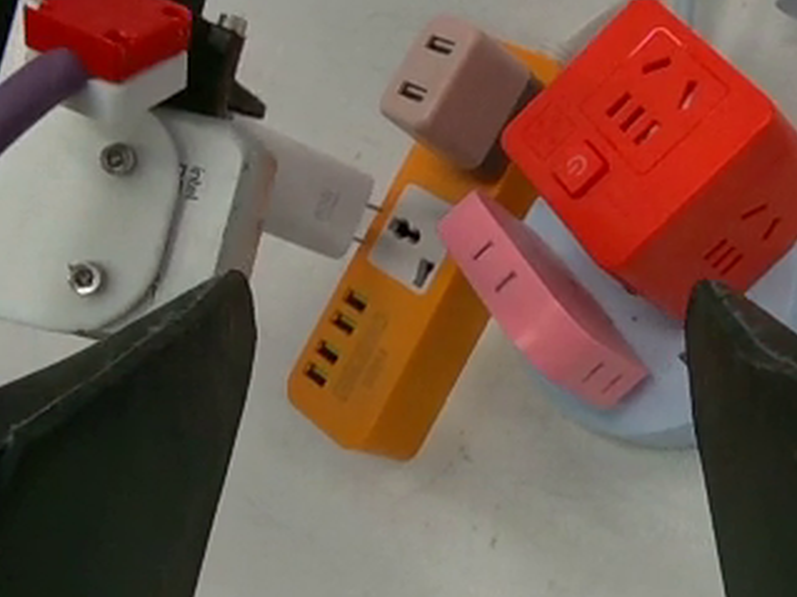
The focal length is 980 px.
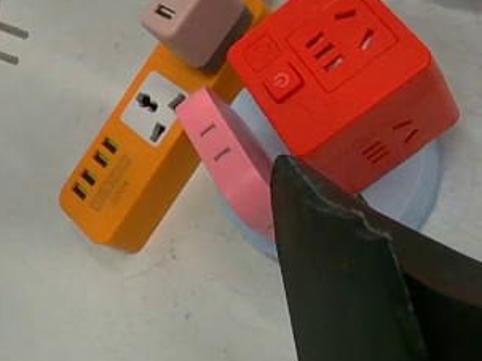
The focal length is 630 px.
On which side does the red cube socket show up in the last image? right
